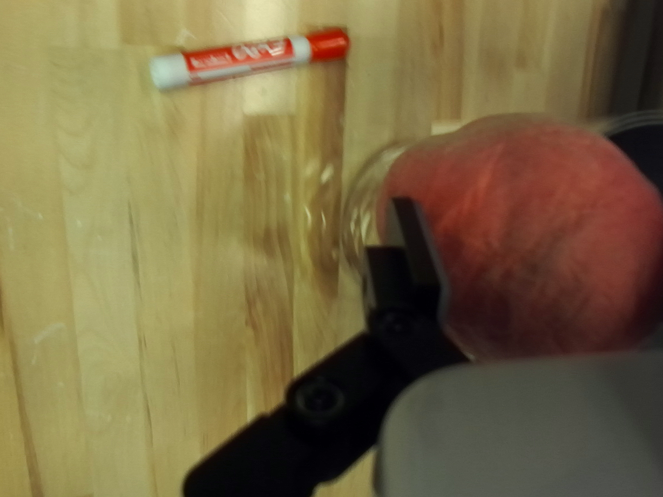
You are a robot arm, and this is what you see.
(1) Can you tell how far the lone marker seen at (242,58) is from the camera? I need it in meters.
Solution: Roughly 0.319 m
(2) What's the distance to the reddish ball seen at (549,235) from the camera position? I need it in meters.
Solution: Roughly 0.145 m
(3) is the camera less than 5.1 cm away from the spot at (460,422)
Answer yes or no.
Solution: No
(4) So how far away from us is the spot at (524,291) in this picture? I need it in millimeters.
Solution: Roughly 144 mm
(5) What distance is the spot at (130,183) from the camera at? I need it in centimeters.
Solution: Roughly 32.6 cm
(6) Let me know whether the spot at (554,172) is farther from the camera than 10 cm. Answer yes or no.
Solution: Yes
